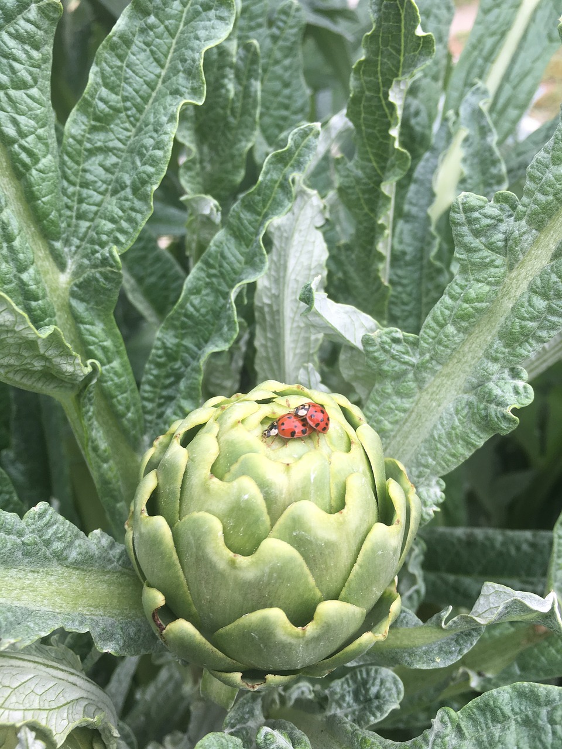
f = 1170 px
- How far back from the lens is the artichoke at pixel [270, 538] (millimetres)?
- Its depth is about 184 millimetres.
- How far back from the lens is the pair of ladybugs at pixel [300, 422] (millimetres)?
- Its depth is about 194 millimetres.
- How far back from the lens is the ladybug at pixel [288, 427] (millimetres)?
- Its depth is about 193 millimetres.
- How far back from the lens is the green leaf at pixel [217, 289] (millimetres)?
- Its depth is about 237 millimetres.
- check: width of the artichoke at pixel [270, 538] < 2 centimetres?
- No
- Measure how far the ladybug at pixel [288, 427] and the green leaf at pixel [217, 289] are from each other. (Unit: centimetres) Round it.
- Around 5 centimetres, point to point.
